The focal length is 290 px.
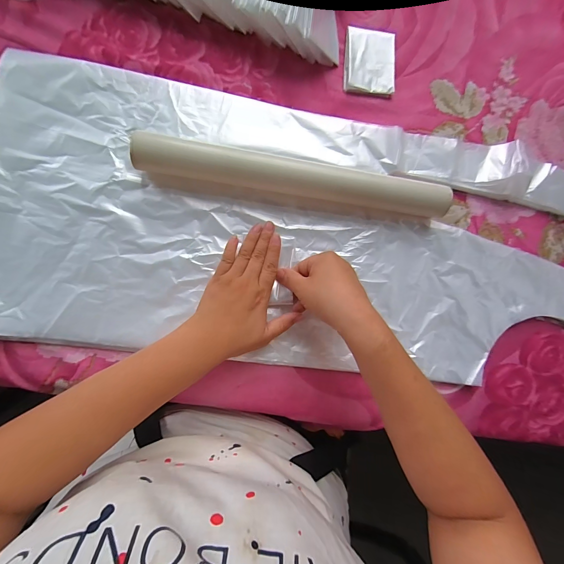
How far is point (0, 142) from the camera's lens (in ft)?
0.996

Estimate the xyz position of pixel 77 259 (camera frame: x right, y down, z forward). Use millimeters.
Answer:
(-224, -25, 317)

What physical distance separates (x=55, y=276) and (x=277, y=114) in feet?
1.023

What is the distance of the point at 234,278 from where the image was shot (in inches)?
12.29

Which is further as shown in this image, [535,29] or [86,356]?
[535,29]

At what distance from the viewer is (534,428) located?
0.389 metres

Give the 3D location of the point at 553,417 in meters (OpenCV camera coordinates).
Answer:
(0.367, 0.183, 0.392)

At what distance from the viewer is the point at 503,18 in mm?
395

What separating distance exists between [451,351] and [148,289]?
14.69 inches

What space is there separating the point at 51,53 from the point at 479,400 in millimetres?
655

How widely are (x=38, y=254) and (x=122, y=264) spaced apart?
8.7cm

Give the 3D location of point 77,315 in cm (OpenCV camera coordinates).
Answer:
(-22.2, 3.6, 31.4)

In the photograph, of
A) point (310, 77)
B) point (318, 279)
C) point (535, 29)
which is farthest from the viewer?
point (535, 29)

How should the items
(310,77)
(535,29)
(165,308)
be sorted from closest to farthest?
(165,308) → (310,77) → (535,29)

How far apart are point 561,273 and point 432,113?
0.882 ft

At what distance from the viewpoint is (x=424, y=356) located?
366 millimetres

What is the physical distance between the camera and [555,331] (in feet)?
1.278

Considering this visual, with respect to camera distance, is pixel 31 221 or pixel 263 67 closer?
pixel 31 221

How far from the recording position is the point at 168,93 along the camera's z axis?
330mm

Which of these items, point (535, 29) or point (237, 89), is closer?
point (237, 89)

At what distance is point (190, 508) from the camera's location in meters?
0.194

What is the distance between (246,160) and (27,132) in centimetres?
23.3

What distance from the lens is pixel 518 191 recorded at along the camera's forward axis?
0.376m
